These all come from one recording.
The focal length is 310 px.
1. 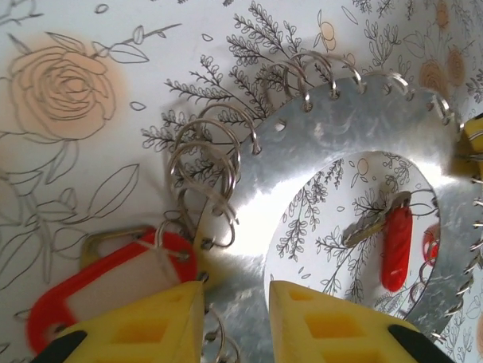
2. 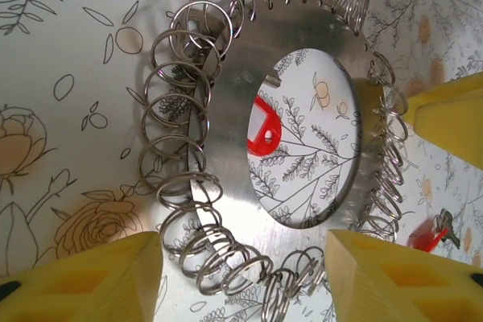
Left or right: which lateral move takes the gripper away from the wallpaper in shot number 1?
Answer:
right
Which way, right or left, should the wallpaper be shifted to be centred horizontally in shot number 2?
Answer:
right
